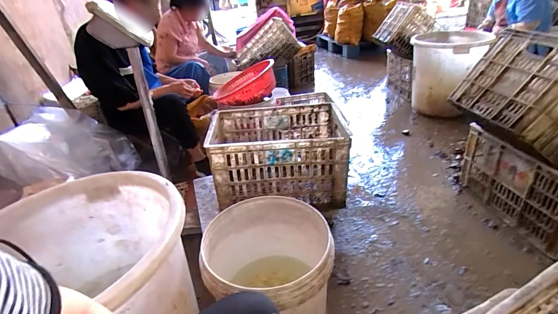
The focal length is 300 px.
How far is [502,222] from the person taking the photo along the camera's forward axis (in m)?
1.21

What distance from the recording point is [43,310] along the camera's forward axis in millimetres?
265

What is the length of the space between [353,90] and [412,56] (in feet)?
2.14

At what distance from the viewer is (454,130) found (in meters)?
1.84

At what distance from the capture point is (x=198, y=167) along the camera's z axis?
167.2 cm

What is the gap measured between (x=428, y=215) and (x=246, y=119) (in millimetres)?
865

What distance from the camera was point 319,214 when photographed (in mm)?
791

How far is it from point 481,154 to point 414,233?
1.675ft

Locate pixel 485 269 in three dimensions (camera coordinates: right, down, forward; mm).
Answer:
(697, 379, 1033)

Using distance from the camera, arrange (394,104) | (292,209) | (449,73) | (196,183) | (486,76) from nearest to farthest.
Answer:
(292,209)
(486,76)
(196,183)
(449,73)
(394,104)

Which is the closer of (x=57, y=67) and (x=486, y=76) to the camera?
(x=486, y=76)

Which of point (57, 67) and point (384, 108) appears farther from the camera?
point (384, 108)

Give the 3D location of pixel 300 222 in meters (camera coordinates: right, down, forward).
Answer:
(0.060, 0.180, 0.838)

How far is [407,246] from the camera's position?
112.6 cm

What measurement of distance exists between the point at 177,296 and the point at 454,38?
218.4 centimetres

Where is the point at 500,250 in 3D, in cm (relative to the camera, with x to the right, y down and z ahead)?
(78.8, 33.5, 108.9)

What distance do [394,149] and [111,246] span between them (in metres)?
1.50

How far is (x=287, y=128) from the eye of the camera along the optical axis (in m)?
1.35

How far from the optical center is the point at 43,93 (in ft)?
5.01

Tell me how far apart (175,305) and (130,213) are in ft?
1.01

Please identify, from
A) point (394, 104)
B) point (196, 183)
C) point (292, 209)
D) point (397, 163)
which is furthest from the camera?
point (394, 104)

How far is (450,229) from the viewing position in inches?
47.02

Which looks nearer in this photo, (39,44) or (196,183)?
(196,183)
